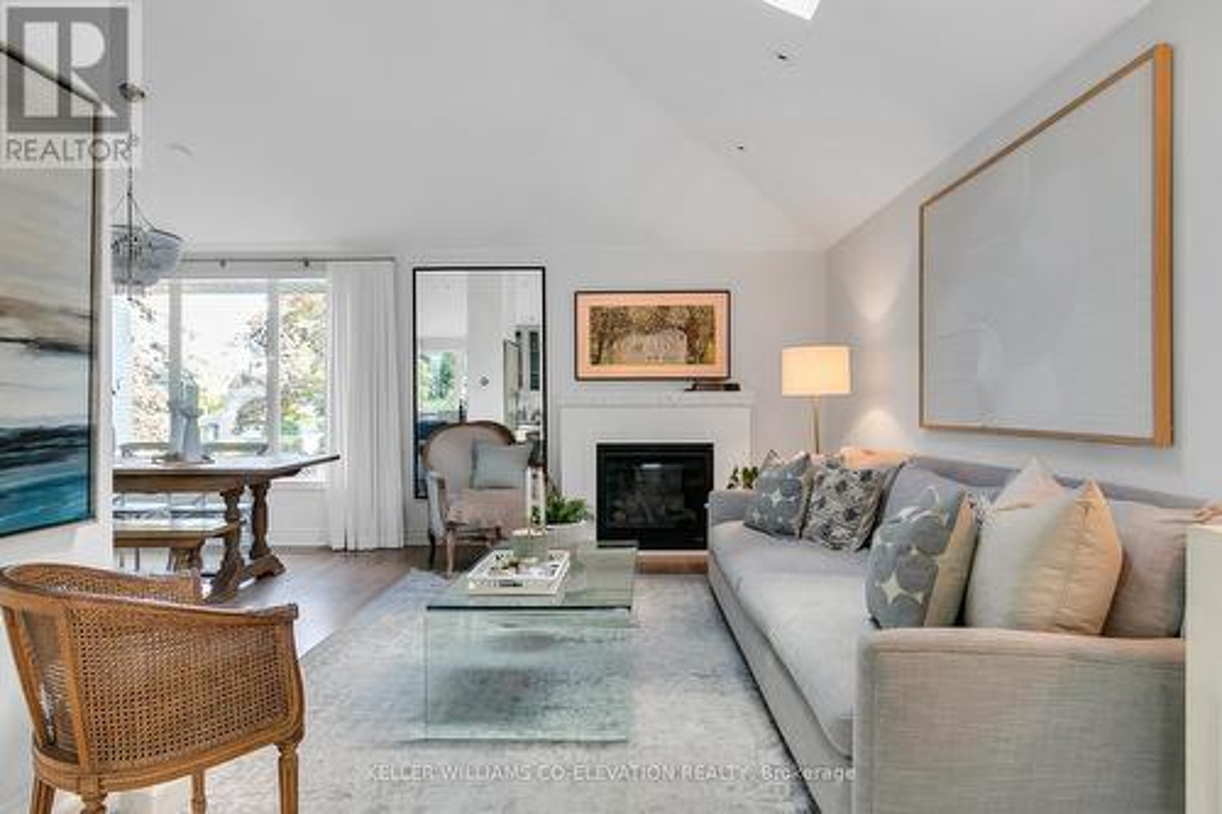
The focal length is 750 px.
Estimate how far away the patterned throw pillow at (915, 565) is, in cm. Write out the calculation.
Endpoints: (931, 486), (931, 627)
True size ≈ 37.2 cm
Size in pixels = 627 − 486 = 141 px
Depth = focal length × true size ÷ size in pixels = 750 × 37.2 ÷ 141 = 197.9 cm
